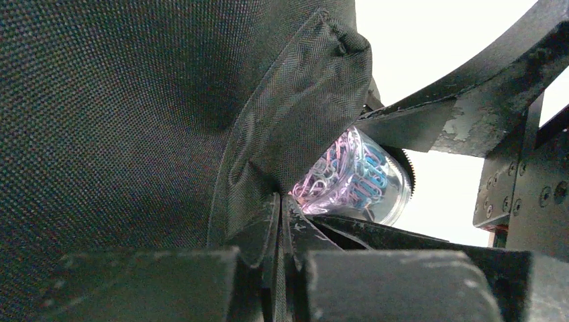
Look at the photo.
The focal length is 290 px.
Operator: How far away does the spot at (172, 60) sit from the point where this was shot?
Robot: About 0.103 metres
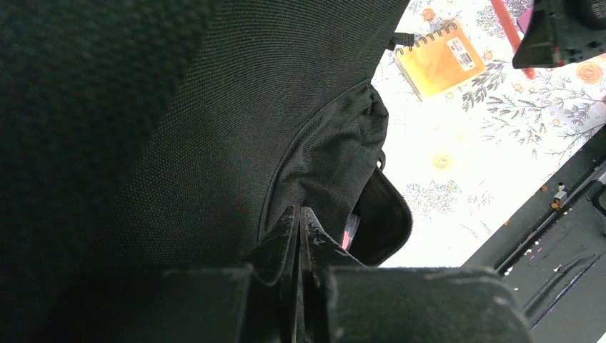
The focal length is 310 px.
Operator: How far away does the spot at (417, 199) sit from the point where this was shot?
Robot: About 0.395 metres
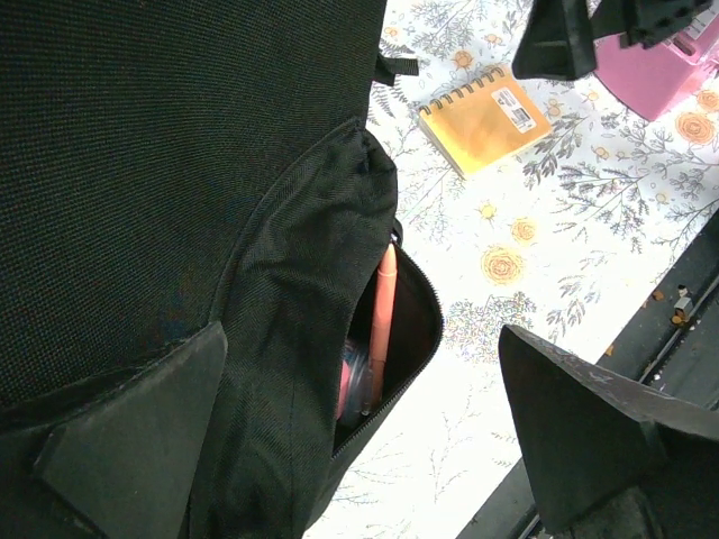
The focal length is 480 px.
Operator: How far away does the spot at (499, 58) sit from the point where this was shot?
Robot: About 0.499 metres
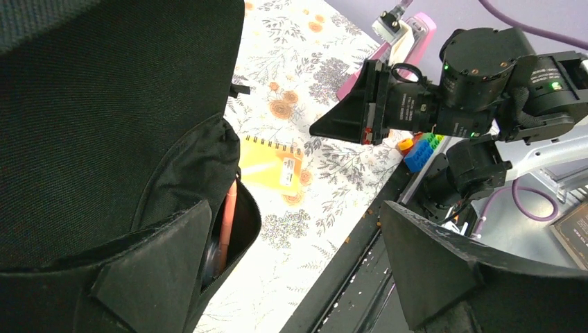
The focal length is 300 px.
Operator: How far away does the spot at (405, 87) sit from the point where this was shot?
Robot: About 0.336 metres
